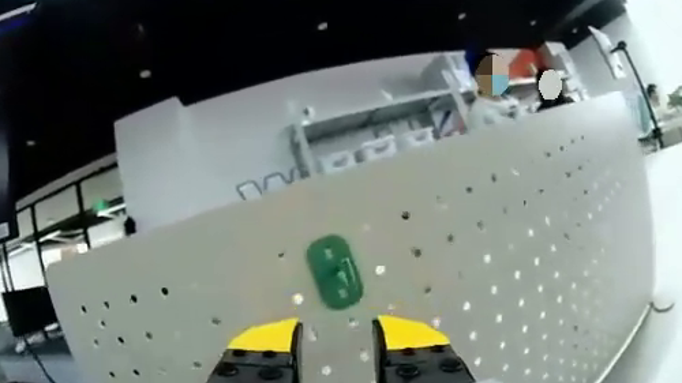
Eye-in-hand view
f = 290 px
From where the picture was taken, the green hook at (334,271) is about 163 mm away.
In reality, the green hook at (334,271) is 25 mm wide.
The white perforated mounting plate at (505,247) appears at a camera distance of 182 mm.
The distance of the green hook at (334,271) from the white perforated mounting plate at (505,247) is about 127 mm.
